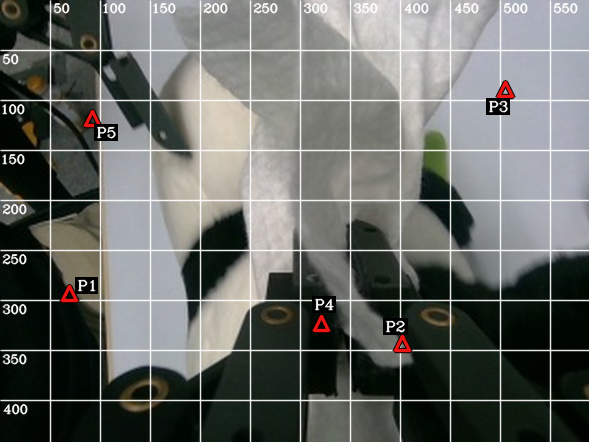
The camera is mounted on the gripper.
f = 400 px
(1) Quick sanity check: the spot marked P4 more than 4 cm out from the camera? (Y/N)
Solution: Y
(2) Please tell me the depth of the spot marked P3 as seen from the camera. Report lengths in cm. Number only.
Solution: 28.4
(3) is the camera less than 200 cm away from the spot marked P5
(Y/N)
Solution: Y
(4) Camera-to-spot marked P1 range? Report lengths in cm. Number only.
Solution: 35.9
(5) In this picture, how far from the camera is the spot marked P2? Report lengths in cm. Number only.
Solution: 6.9
